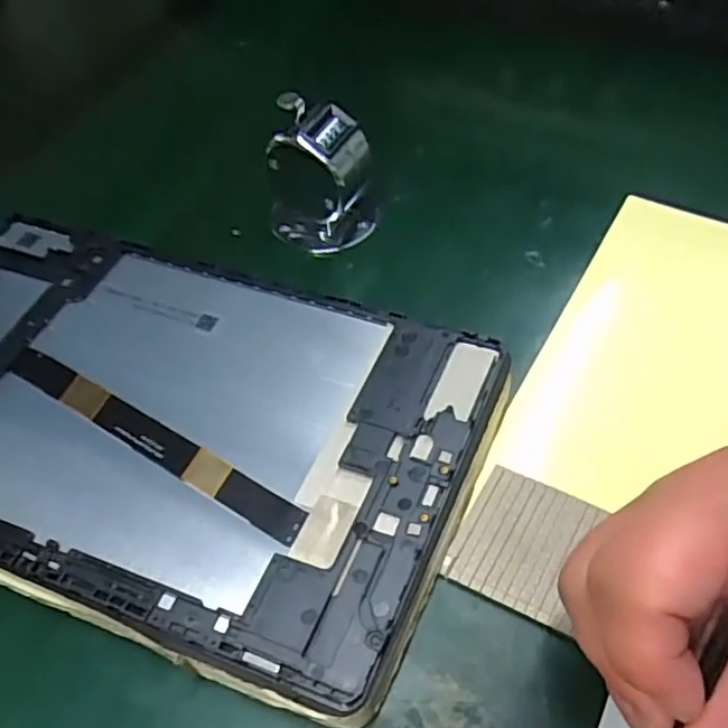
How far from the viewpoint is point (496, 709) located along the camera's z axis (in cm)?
19.9

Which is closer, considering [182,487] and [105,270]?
[182,487]

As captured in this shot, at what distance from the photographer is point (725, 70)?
1.456 ft

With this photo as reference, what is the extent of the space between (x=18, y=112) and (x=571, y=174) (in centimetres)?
92.1

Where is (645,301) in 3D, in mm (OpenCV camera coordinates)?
(165, -33, 405)

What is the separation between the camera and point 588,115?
0.496 m

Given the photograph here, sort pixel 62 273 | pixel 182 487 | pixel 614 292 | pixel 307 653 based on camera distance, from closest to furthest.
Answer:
1. pixel 307 653
2. pixel 182 487
3. pixel 62 273
4. pixel 614 292

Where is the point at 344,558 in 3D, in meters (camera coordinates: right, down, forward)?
(-0.006, 0.064, 0.209)

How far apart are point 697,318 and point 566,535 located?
227 millimetres

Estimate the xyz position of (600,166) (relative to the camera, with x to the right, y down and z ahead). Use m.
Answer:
(0.172, -0.137, 0.521)

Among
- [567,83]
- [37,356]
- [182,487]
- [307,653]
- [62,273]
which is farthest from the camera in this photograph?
[567,83]

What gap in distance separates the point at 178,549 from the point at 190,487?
0.024 metres

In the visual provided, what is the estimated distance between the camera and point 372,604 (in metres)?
0.198

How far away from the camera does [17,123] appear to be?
1.123 meters

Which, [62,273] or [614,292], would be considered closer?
[62,273]

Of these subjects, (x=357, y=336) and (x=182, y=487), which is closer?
(x=182, y=487)

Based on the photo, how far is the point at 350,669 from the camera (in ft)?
0.607

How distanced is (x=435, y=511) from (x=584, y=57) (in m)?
0.369

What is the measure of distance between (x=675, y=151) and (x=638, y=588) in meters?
0.422

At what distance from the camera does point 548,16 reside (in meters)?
0.470

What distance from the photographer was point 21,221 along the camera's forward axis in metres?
0.336

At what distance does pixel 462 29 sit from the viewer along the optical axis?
0.506 meters

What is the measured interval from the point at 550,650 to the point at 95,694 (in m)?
0.154
